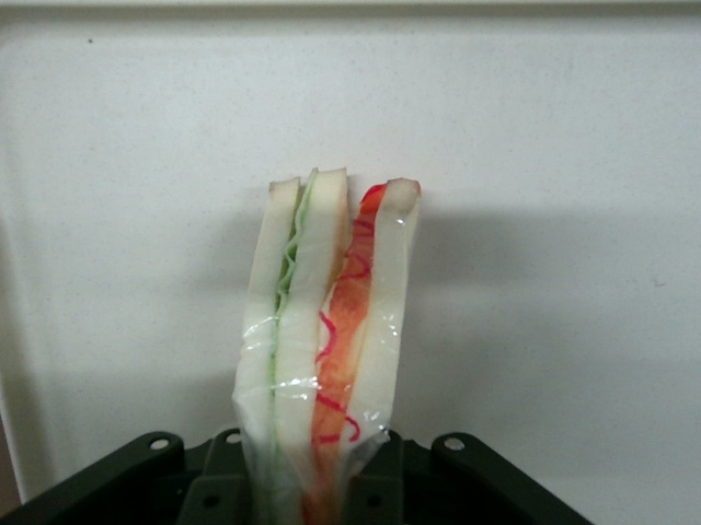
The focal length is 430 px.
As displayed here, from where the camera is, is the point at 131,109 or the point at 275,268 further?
the point at 131,109

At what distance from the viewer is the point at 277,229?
13.4cm

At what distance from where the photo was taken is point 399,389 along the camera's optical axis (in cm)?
18.9

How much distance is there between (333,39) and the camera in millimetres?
156

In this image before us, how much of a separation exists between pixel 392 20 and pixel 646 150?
11.2 centimetres

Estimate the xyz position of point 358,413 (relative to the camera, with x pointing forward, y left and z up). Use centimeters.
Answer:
(10.4, -0.1, -3.6)

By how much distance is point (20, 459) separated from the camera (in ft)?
0.64

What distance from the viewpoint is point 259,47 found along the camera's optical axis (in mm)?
156

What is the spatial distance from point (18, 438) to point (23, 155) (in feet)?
0.41

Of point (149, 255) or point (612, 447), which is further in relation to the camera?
point (612, 447)

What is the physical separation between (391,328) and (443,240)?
71 mm

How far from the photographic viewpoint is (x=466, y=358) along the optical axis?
0.611 ft

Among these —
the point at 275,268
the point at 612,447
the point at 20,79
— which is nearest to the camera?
the point at 275,268

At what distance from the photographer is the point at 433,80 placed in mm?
160

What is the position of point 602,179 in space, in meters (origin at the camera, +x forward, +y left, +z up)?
(0.170, -0.100, 0.036)

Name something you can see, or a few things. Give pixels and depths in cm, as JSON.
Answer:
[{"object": "sandwich", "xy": [329, 327], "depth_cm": 11.5}]

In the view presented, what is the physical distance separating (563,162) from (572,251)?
0.04 m

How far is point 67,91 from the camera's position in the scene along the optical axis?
0.16m
